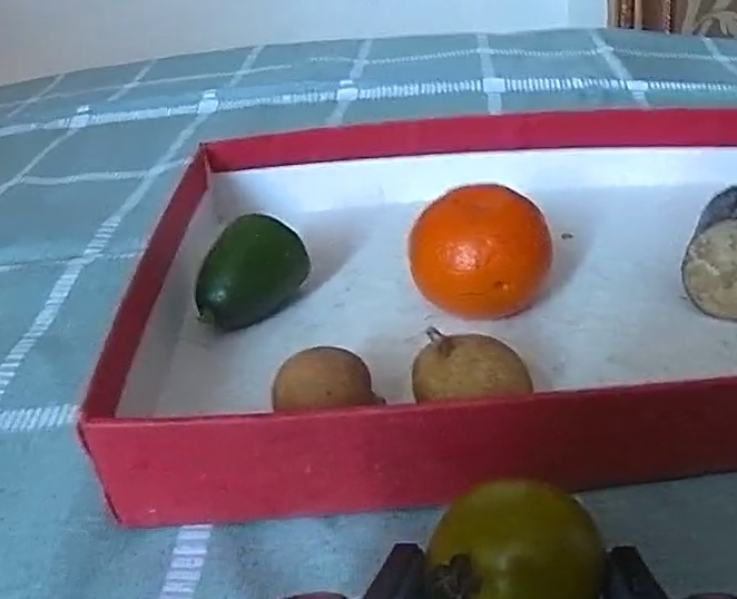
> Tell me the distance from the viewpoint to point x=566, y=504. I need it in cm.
14.4
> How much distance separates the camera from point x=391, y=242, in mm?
306
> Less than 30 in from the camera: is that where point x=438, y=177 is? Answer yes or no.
Yes.
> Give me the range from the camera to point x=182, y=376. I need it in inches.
9.6
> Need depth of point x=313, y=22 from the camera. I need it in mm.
845
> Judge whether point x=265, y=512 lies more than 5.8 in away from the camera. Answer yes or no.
Yes.
